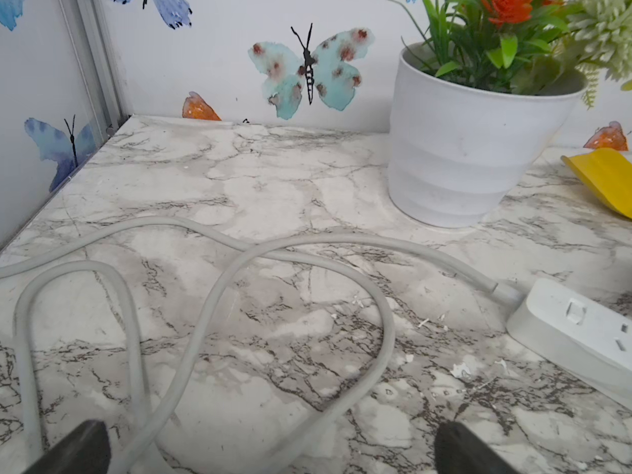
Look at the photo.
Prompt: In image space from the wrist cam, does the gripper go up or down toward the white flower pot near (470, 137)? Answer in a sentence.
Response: I'd say up.

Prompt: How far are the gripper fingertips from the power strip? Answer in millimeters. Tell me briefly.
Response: 219 mm in a straight line.

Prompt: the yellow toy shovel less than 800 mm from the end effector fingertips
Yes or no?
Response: yes

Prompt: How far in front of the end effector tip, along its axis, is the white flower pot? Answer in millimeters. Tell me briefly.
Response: 174 mm along the approach axis.

